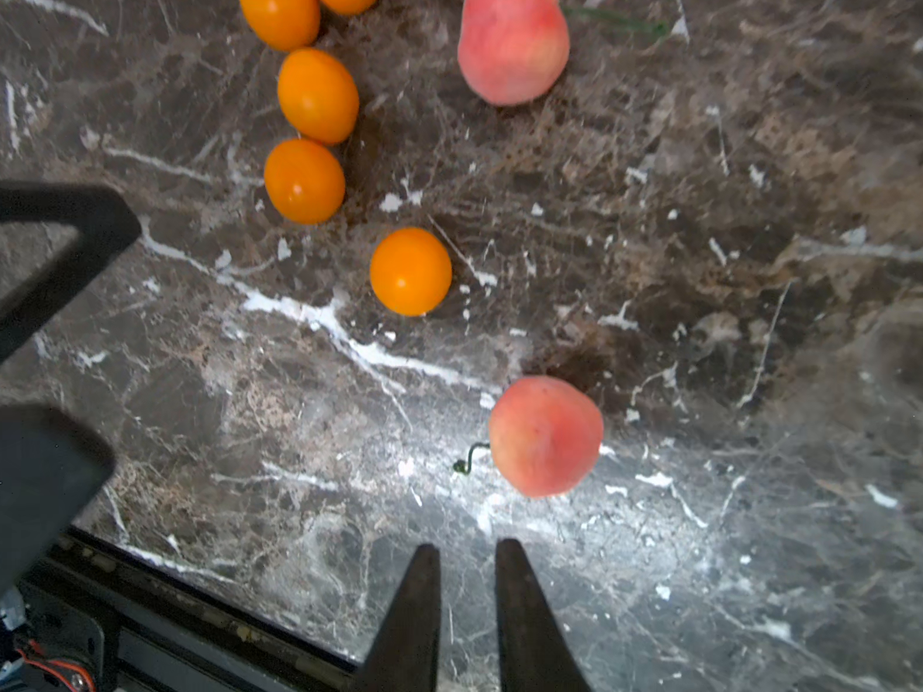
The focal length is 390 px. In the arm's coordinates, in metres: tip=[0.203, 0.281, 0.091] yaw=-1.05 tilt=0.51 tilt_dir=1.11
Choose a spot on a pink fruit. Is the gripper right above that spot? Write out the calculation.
Pink fruit: at (514, 45)
Where the gripper would land: (507, 489)
Offset right in the picture ≈ 0.000 m
Offset up in the picture ≈ 0.139 m
Picture right, in the arm's axes = (cos(yaw), sin(yaw)) = (cos(-1.05), sin(-1.05)) = (0.498, -0.867)
Picture up, in the arm's axes = (-sin(yaw), cos(yaw)) = (0.867, 0.498)
Move = offset right × picture right + offset up × picture up = 0.000 × (0.498, -0.867) + 0.139 × (0.867, 0.498) = (0.121, 0.069) m
New position = tip + move = (0.203, 0.281) + (0.121, 0.069) = (0.324, 0.350) m
Distance to move = √(0.121² + 0.069²) = 0.139 m
Lined up (within 0.02 m)? 0.139 ≥ 0.02, so no
